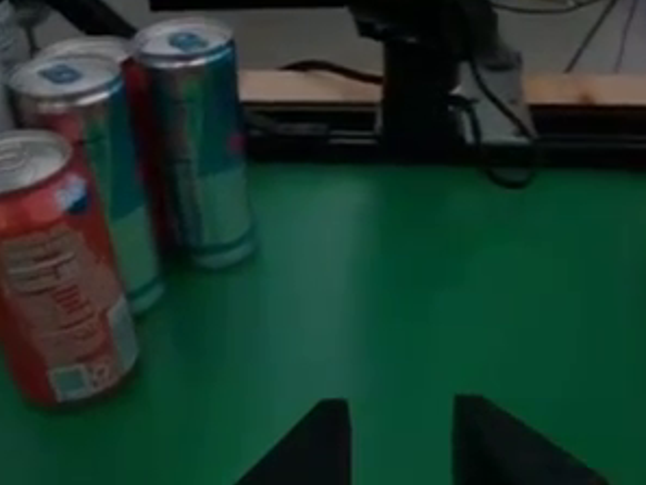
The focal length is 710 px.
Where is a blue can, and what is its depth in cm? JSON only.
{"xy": [185, 48], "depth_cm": 35.9}
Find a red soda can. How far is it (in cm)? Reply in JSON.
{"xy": [107, 48], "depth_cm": 37.5}
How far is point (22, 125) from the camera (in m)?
0.332
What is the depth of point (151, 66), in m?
0.356
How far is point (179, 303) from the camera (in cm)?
40.9
